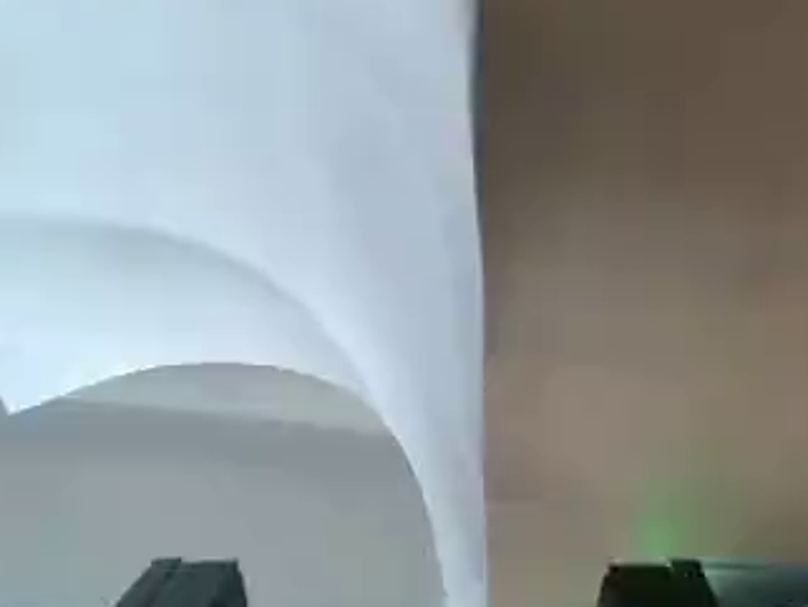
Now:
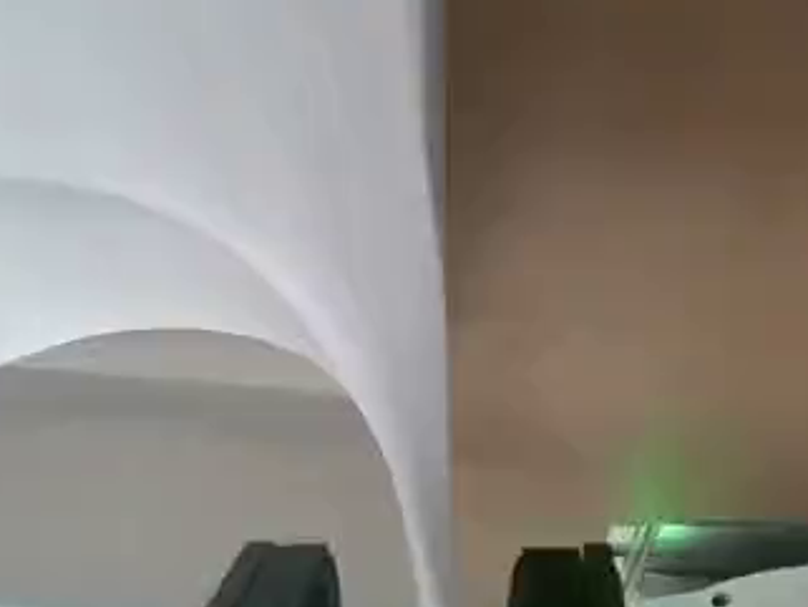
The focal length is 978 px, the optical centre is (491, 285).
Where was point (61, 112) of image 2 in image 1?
[141, 165]
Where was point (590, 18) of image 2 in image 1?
[608, 90]
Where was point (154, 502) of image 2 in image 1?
[200, 528]
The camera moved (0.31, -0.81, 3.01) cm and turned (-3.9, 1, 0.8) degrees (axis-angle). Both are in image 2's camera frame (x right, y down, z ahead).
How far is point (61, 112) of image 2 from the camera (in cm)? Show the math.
In image 1: (141, 165)
Lens distortion: small
With the camera's turn undone = (141, 165) rotated by (3.9, -1, -0.8) degrees = (116, 101)
Disparity in x = 116 - 61 = 55 px
Pixels from centre = 116 - 491 = -375 px
Depth = (focal length * move right - pixels from centre * move ahead) / disparity = (978 * 0.31 - (-375) * 3.01) / 55 = (303.18 - (-1128.75)) / 55 = 1431.93 / 55 = 26.0 cm
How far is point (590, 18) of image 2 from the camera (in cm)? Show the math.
In image 1: (608, 90)
Lens distortion: small
With the camera's turn undone = (608, 90) rotated by (3.9, -1, -0.8) degrees = (589, 19)
Disparity in x = 589 - 590 = -1 px, too small to triangulate
Depth by eye: about 22.3 cm
